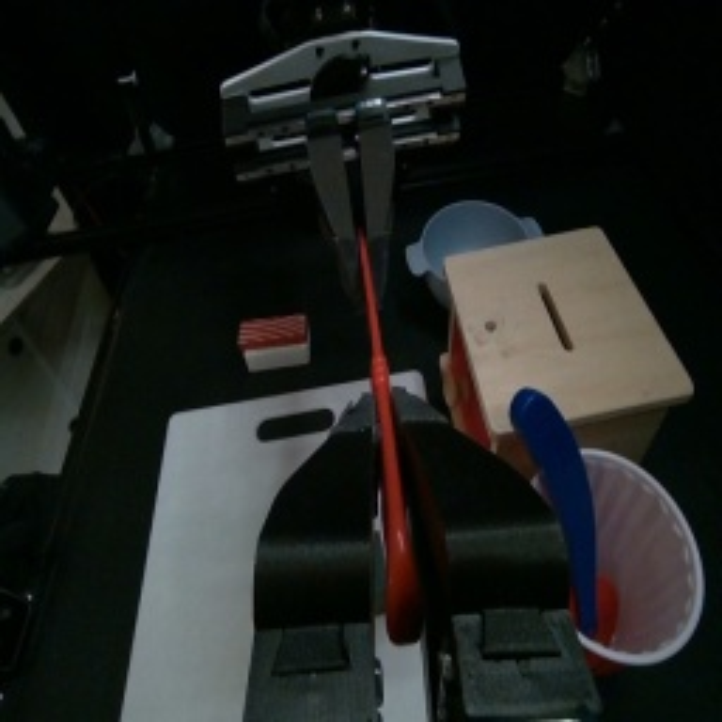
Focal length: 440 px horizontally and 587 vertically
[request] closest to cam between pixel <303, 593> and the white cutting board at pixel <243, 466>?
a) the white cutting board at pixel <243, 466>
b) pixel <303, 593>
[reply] b) pixel <303, 593>
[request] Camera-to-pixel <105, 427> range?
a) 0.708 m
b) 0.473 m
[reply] b) 0.473 m
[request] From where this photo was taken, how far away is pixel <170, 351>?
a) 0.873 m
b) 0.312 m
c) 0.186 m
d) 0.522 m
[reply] d) 0.522 m
